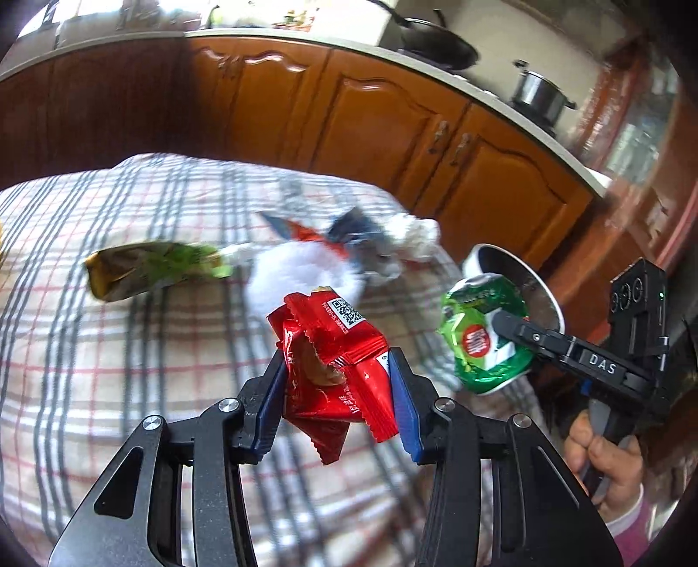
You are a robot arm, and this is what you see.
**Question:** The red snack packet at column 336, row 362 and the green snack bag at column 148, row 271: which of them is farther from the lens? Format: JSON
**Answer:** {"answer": "green snack bag"}

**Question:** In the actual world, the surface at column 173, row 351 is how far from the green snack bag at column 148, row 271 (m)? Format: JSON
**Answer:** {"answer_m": 0.063}

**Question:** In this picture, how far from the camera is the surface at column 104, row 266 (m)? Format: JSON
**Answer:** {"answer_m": 0.129}

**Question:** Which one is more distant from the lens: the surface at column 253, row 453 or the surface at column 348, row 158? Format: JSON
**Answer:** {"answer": "surface at column 348, row 158"}

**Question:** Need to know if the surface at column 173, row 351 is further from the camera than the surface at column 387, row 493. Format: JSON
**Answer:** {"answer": true}

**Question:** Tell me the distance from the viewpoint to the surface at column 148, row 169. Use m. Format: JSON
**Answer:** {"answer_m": 0.289}

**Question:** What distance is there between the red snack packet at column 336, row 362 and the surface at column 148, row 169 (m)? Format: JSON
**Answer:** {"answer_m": 0.379}

